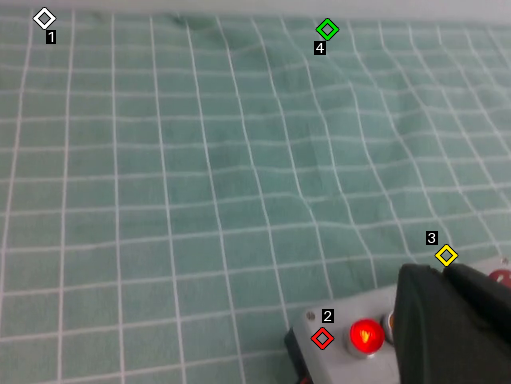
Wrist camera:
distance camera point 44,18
602 mm.
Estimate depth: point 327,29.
672 mm.
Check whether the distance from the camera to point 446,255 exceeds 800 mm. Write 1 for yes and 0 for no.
0
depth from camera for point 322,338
359 mm.
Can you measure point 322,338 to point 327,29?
462 mm.
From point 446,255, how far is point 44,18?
542 mm.
